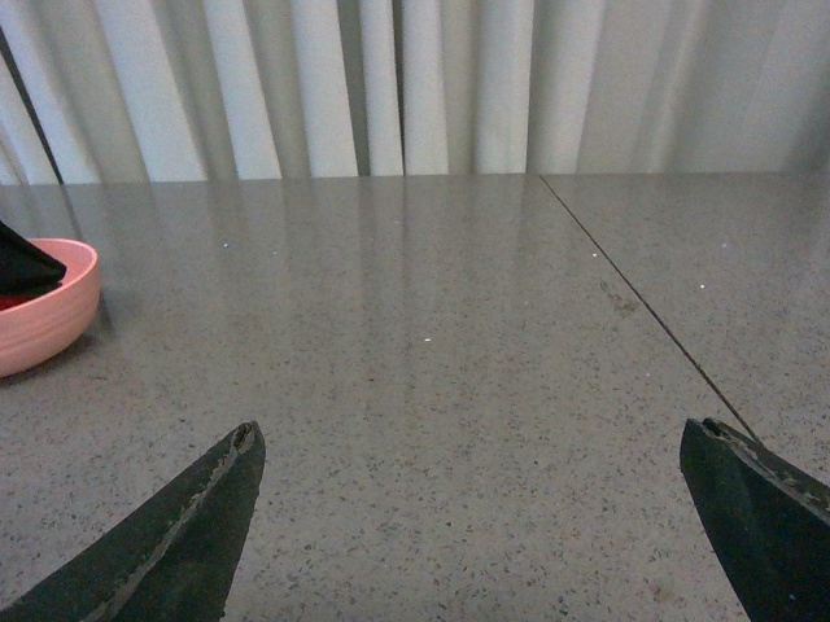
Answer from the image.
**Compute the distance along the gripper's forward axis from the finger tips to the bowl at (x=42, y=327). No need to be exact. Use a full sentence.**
To be level with the bowl at (x=42, y=327), the gripper must still advance 18 cm.

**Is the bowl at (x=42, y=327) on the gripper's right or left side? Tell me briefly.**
The bowl at (x=42, y=327) lies to the gripper's left.

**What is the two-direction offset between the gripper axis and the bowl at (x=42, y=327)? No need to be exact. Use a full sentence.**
The gripper should go 23 cm to the left and 8 cm down.

